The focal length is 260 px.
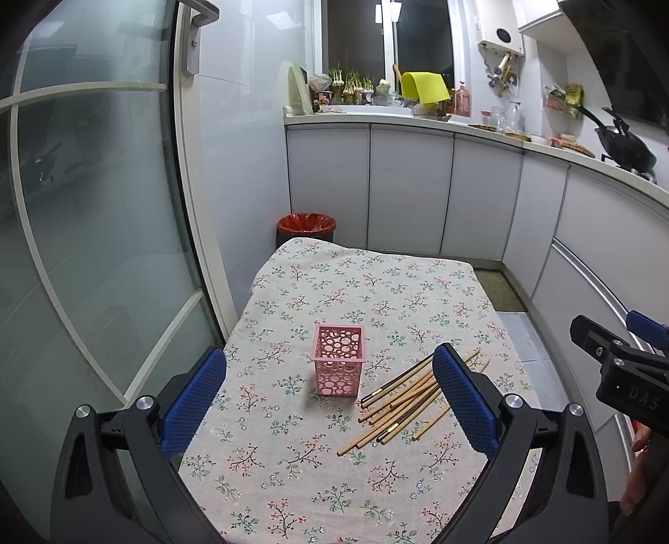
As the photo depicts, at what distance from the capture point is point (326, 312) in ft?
1.875

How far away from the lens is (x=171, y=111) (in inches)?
10.65

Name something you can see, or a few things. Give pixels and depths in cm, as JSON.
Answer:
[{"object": "upright pink holder", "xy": [339, 366], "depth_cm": 34.7}]

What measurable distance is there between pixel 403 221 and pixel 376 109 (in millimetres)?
833

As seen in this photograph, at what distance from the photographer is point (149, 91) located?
0.722 feet

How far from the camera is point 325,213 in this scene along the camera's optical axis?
4.143 ft

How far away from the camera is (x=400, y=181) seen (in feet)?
3.665

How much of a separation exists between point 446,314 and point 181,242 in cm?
56.6

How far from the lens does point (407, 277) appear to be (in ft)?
2.232

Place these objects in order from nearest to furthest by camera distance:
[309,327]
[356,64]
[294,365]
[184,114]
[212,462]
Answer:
1. [212,462]
2. [184,114]
3. [294,365]
4. [309,327]
5. [356,64]

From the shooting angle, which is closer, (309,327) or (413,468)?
(413,468)

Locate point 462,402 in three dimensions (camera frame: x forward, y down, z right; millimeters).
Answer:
(78, 47, 49)

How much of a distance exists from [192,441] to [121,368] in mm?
158

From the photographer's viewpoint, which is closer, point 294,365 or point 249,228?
point 294,365

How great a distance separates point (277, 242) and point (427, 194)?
2.417 ft

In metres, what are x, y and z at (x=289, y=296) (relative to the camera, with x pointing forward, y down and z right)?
(0.618, 0.047, -0.097)

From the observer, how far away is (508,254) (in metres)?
1.150

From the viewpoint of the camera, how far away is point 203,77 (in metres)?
0.444
